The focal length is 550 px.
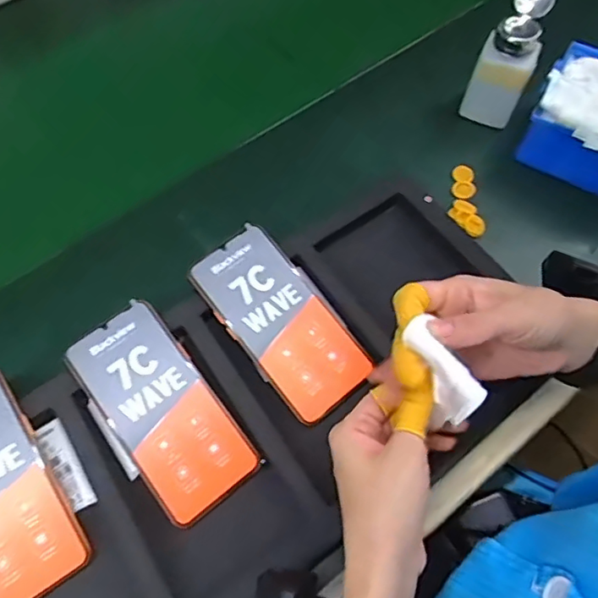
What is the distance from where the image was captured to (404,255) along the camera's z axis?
0.49 m

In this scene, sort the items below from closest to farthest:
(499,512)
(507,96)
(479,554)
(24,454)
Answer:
(479,554) < (24,454) < (499,512) < (507,96)

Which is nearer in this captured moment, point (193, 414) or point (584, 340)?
point (584, 340)

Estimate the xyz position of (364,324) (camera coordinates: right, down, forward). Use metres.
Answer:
(0.053, 0.020, 0.456)

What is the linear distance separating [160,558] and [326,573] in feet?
0.38

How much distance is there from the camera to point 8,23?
4.916ft

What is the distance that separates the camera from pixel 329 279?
476 millimetres

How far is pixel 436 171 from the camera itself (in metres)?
0.56

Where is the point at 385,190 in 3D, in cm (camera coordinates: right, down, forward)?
(8.2, -10.4, 52.5)

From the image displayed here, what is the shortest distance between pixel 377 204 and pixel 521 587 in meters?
0.33

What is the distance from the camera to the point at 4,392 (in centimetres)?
41.7

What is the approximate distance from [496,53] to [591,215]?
0.18 metres

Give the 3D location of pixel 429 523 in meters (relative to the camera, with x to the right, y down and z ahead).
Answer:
(0.096, 0.165, 0.422)

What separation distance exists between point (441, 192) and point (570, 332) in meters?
0.22

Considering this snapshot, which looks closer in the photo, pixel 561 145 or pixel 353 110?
pixel 561 145

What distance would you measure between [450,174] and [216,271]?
26.1cm

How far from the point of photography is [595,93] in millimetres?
482

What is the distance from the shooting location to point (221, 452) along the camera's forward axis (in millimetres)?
419

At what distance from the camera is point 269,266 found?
463 mm

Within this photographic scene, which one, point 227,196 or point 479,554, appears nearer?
point 479,554

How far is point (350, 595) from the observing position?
0.32 metres

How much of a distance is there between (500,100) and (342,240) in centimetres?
21.8

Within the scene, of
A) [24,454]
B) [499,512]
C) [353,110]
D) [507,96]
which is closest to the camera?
[24,454]
